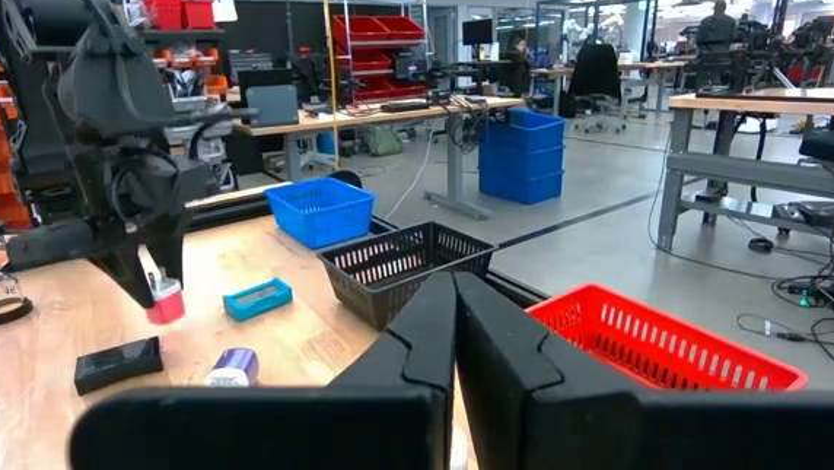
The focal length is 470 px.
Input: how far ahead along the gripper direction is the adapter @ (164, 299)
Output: Around 11.3 inches
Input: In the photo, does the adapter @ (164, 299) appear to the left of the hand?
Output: Yes
